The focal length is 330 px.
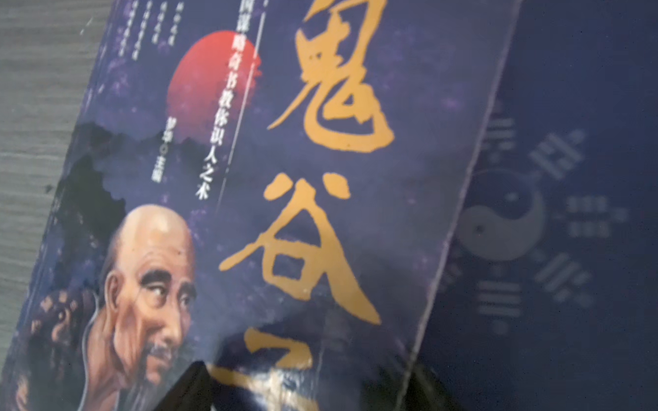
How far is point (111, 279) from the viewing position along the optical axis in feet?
0.376

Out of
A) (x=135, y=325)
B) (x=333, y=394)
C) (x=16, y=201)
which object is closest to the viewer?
(x=333, y=394)

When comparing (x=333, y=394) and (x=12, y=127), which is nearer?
(x=333, y=394)

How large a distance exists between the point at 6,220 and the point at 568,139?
22.6 cm

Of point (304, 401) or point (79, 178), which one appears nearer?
point (304, 401)

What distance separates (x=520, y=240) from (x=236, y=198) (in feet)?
0.273

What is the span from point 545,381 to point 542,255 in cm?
3.1

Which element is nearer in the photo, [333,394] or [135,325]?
[333,394]

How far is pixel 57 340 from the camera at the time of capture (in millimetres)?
122

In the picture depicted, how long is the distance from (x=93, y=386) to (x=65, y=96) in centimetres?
11.8

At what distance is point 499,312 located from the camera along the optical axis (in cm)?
9.6

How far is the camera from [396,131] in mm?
91

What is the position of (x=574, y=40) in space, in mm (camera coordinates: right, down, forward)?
(67, -43, 94)

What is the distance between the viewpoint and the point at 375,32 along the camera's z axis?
0.093 meters

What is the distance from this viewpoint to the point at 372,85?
92mm

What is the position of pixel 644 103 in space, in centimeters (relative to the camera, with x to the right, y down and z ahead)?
(8.2, -2.5, 9.1)

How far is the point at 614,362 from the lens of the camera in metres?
0.090

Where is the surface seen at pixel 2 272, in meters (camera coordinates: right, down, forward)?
(-0.153, 0.029, 0.146)

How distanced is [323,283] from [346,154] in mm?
35

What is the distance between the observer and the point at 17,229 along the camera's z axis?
14.6cm

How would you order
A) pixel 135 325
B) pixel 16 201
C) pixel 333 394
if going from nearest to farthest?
1. pixel 333 394
2. pixel 135 325
3. pixel 16 201

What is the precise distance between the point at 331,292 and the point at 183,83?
0.084 m

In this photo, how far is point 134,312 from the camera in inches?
4.33
